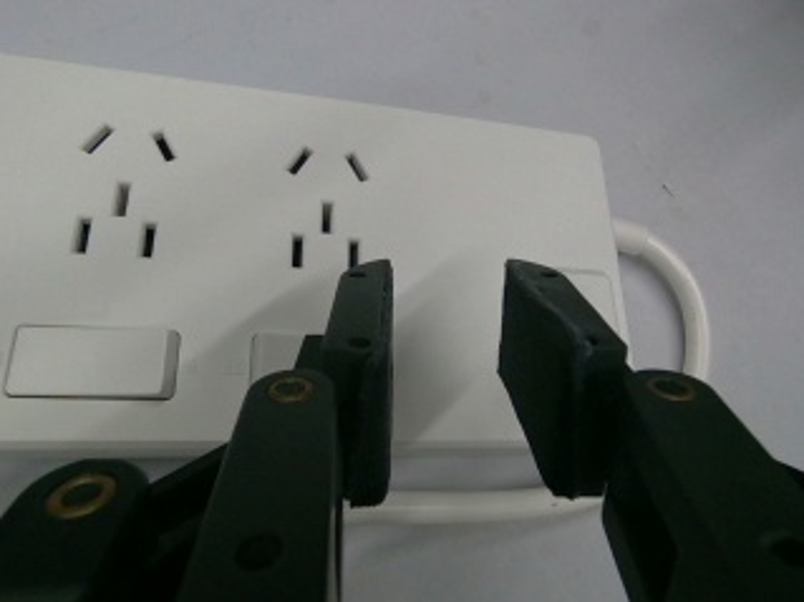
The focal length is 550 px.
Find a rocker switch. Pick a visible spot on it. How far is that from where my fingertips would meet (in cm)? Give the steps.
Where the fingertips would meet: at (457, 338), depth: about 11.4 cm
Rocker switch: at (91, 363), depth: about 10.4 cm
Ahead = object depth - fingertip depth = 10.4 - 11.4 = -1.0 cm
Right of the fingertips: about -7.1 cm
Down from the fingertips: about 0.4 cm
Distance = sqrt(ahead^2 + right^2 + down^2) = sqrt((-1.0)^2 + (-7.1)^2 + 0.4^2) = 7.2 cm
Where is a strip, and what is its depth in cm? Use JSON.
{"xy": [190, 238], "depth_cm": 11.7}
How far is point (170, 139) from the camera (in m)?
0.122
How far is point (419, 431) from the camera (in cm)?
11.7
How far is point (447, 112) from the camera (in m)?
0.171
